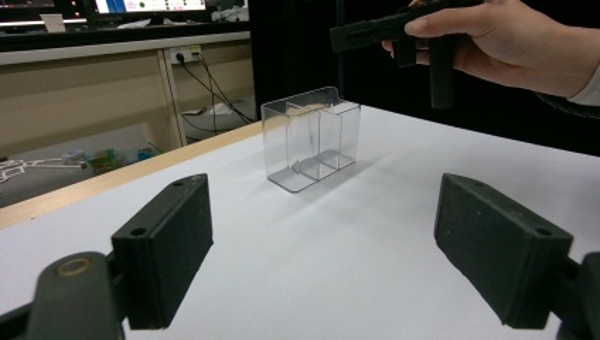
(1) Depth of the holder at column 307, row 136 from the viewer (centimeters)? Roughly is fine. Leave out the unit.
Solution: 36
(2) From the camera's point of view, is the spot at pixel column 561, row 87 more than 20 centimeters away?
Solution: Yes.
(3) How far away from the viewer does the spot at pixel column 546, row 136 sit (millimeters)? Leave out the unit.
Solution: 802
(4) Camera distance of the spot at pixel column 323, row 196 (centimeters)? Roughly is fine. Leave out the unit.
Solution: 38
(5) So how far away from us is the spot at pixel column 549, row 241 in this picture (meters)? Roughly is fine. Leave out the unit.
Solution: 0.06
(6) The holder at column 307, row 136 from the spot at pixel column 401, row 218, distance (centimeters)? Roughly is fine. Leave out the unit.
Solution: 14
